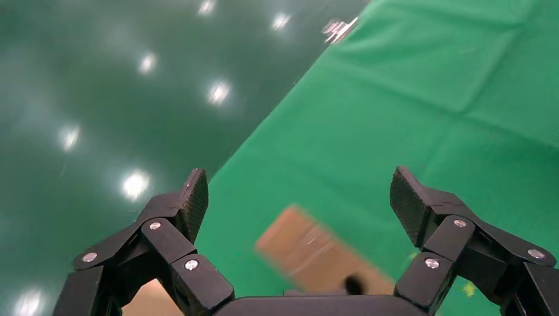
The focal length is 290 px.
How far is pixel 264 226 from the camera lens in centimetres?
47.8

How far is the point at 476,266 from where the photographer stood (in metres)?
0.10

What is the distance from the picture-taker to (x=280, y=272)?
17.35 inches

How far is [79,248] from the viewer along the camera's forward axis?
1.699ft

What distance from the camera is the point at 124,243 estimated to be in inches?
3.87
